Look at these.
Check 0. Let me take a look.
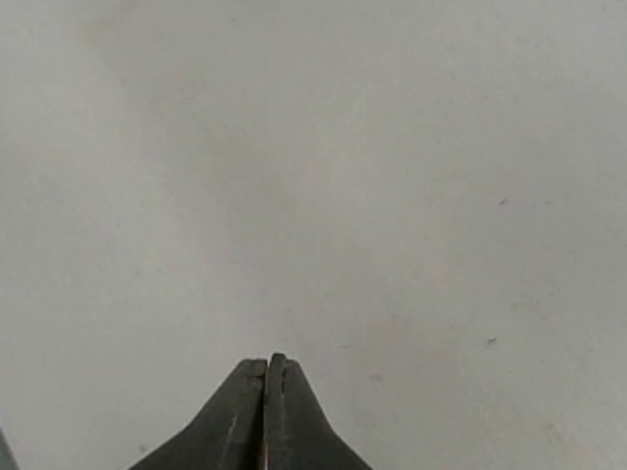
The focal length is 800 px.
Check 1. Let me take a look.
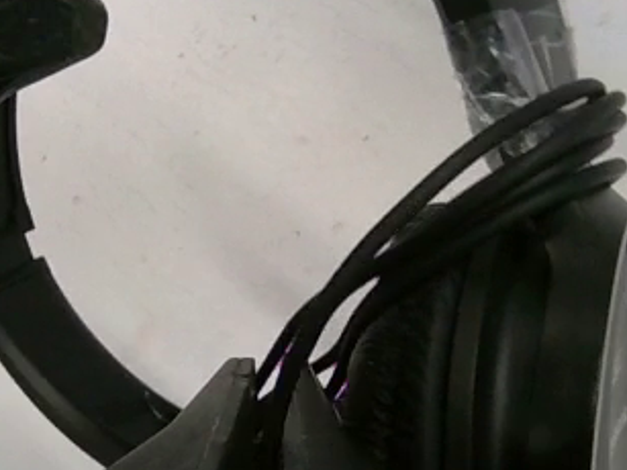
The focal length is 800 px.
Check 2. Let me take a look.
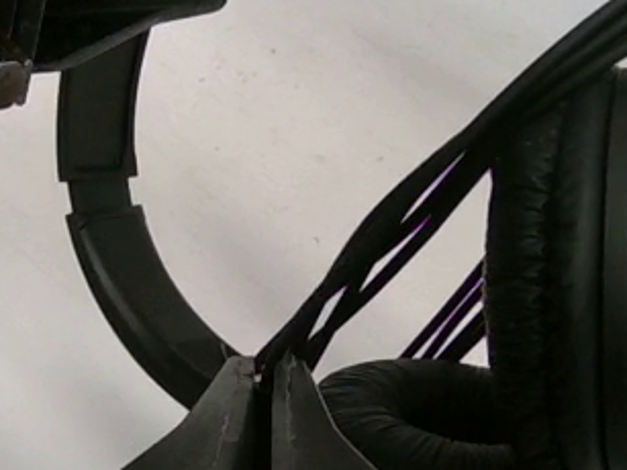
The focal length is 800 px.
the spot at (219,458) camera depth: 3.7 in
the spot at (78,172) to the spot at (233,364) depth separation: 2.4 in
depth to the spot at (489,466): 5.2 in
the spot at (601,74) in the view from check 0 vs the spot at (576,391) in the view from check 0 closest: The spot at (576,391) in the view from check 0
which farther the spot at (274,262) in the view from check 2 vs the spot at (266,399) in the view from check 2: The spot at (274,262) in the view from check 2
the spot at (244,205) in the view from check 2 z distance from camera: 16.5 in
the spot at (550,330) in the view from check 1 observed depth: 4.2 in
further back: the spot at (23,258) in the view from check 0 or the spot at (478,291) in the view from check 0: The spot at (23,258) in the view from check 0
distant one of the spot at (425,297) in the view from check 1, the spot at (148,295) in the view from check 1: The spot at (148,295) in the view from check 1
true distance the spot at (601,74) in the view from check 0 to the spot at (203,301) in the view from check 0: 5.3 in
